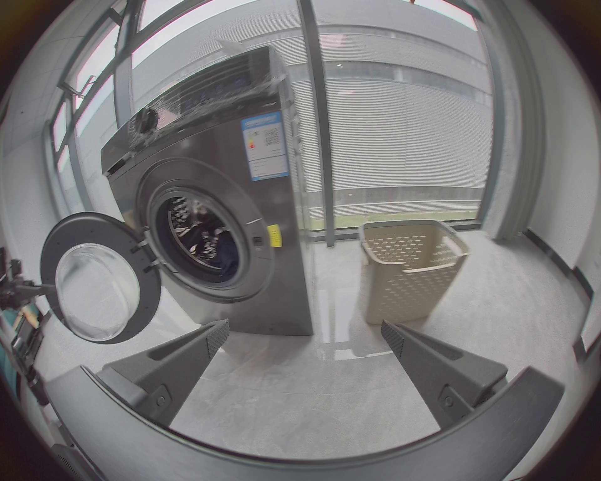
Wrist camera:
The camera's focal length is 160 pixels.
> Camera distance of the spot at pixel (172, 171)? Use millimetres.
roughly 282 mm
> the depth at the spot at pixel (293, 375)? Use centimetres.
roughly 47.0 cm
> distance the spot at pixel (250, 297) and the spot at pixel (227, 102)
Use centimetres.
roughly 49.1 cm
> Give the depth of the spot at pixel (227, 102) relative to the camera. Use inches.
roughly 8.0 in
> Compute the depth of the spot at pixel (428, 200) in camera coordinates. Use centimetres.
roughly 101.9 cm
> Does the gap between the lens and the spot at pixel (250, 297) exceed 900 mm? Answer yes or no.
no
